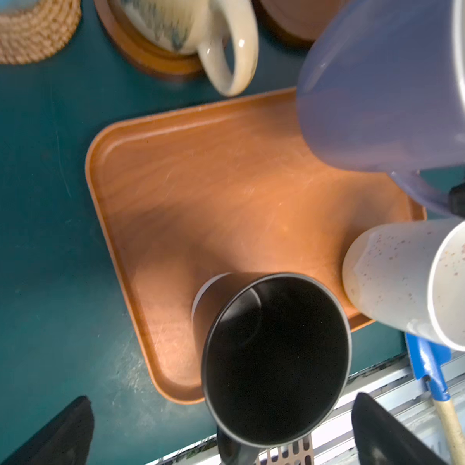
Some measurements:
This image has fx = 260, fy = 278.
Q: camera frame (x right, y down, z forward): where is the black cup relative to the fingertip point, in inches?
A: (1.5, 1.3, 3.9)
